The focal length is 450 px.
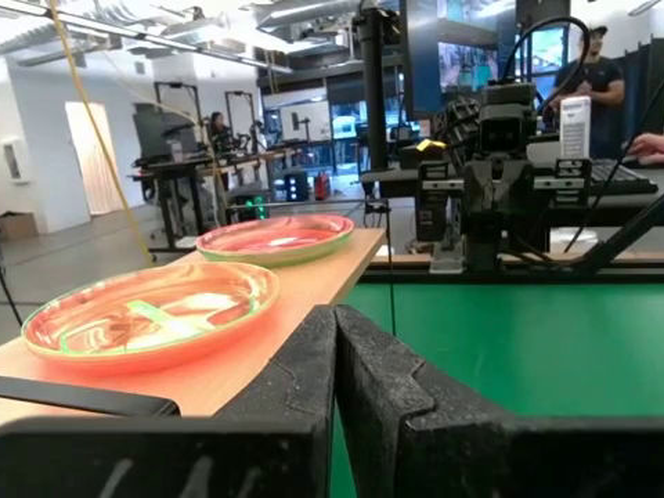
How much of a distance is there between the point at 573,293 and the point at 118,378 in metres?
0.613

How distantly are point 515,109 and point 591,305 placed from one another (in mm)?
273

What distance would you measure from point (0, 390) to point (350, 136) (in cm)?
551.1

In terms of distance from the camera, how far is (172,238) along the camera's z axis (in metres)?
4.191

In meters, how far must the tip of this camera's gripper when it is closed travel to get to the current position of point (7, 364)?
0.242

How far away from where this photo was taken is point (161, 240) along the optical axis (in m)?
4.429

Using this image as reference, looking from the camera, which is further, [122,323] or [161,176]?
[161,176]

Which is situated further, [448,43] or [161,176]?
[161,176]

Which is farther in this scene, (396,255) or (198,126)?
(198,126)

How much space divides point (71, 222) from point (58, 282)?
241.6 centimetres

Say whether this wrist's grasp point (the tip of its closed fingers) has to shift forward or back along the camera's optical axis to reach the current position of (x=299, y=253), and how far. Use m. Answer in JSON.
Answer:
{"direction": "forward", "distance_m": 0.277}

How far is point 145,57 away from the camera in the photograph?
5.315 metres

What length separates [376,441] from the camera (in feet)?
0.236

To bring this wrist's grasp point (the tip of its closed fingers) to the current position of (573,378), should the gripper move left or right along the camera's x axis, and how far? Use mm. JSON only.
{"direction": "right", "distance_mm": 231}

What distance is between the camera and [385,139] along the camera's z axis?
1134mm

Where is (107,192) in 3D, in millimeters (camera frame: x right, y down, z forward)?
(-3063, -765, 5866)

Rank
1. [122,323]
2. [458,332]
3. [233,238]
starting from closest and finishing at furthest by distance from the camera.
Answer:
[122,323], [233,238], [458,332]

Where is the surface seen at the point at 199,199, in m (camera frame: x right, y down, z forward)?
(-1.296, -0.480, 4.300)

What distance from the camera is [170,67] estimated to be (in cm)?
540.6

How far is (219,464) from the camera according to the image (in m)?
0.034

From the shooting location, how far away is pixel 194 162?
3.897m

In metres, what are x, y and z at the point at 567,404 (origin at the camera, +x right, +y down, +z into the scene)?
(0.207, 0.138, 0.409)

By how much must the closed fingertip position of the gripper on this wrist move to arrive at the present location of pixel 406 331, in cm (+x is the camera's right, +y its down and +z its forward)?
(9.3, 8.6, 47.5)

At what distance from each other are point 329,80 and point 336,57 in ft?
1.221

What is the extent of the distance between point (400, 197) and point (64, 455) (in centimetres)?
111.6

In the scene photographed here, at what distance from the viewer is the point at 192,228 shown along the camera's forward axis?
4.398 meters

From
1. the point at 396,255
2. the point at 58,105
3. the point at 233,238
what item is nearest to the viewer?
the point at 233,238
